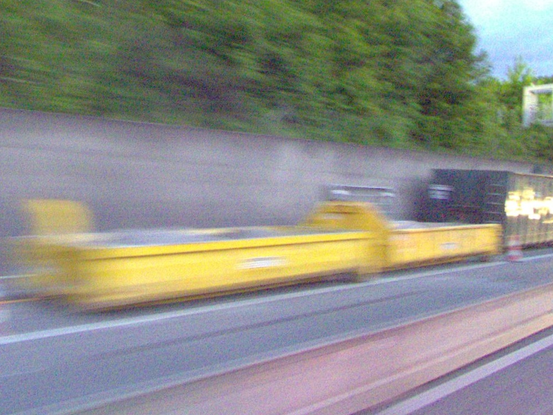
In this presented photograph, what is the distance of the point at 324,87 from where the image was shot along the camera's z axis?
20.2m

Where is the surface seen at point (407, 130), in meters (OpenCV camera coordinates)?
(5.49, -3.17, 25.47)

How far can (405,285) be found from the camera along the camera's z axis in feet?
35.9

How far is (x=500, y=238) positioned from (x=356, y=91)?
736 centimetres

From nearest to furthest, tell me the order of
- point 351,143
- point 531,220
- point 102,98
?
point 102,98, point 351,143, point 531,220

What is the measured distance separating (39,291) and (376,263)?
20.6 ft

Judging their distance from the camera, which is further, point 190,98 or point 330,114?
point 330,114

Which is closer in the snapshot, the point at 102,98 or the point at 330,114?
the point at 102,98

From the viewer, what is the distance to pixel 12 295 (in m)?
8.01

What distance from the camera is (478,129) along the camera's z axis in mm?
30993

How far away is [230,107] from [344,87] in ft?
22.5

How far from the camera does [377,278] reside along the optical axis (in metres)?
11.7

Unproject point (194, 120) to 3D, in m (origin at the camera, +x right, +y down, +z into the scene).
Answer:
(-2.03, -2.07, 13.77)

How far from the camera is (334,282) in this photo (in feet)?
36.3

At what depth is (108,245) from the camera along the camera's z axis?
6.67 metres

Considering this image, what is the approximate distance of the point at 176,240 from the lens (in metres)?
8.63

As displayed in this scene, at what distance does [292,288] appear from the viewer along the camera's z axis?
1002 centimetres

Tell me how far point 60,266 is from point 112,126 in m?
4.13

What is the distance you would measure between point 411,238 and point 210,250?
611 centimetres

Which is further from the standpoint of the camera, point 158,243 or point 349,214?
point 349,214

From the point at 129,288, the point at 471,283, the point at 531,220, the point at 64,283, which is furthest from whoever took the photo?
the point at 531,220

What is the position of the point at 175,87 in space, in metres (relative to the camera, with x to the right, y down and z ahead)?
(-2.51, -2.86, 13.72)

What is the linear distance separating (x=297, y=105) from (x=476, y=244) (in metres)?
7.23
